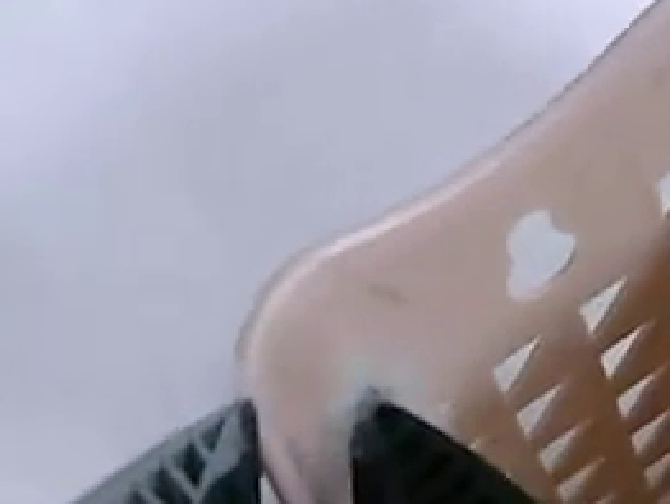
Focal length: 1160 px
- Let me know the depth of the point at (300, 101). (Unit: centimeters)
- 25.2 cm
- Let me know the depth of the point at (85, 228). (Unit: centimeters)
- 25.3 cm
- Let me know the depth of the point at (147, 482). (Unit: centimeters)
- 11.6 cm
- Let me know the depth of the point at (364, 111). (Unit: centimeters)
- 25.2 cm
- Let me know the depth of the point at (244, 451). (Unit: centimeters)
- 12.3 cm
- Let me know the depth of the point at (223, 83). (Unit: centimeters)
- 25.2 cm
